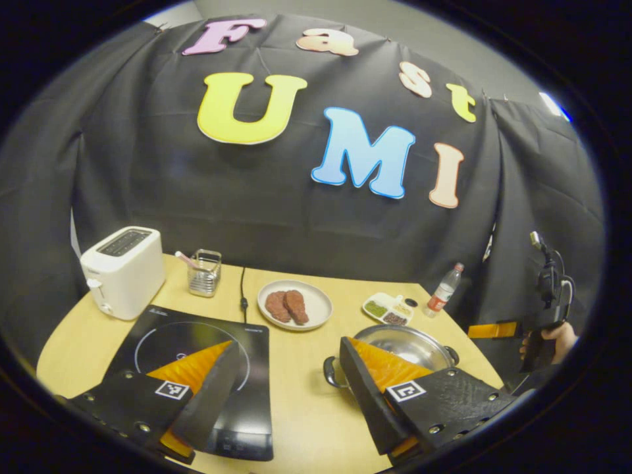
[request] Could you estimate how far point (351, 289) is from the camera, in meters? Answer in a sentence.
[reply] The depth of point (351, 289) is 0.771 meters.
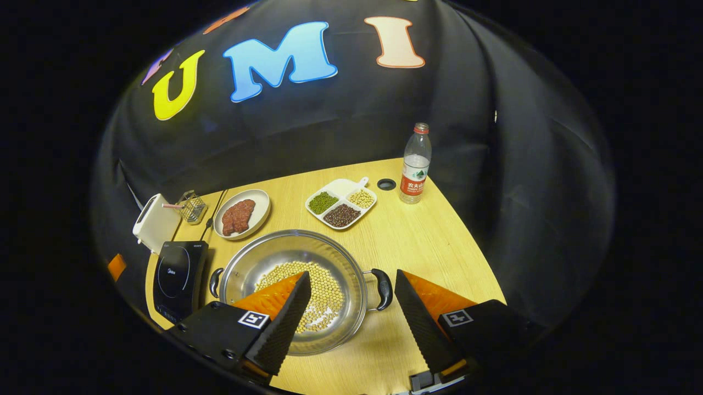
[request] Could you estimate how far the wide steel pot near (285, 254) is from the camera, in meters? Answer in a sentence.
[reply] The depth of the wide steel pot near (285, 254) is 0.336 meters.
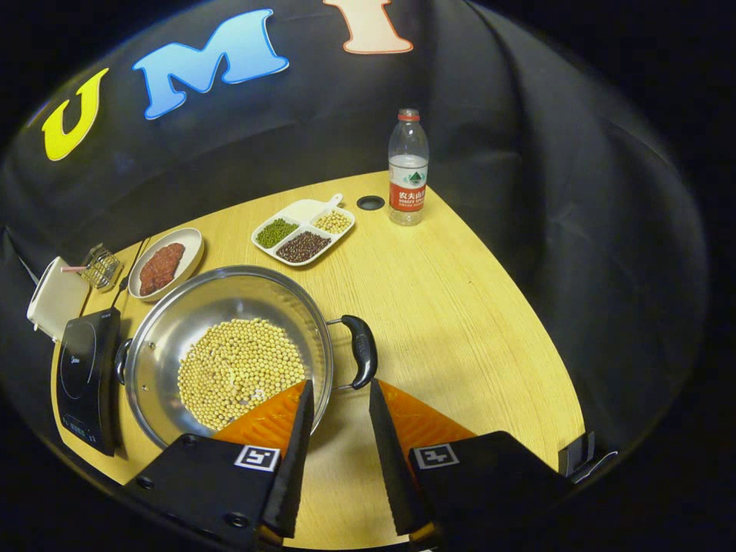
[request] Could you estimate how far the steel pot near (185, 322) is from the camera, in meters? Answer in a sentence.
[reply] The depth of the steel pot near (185, 322) is 0.267 meters.
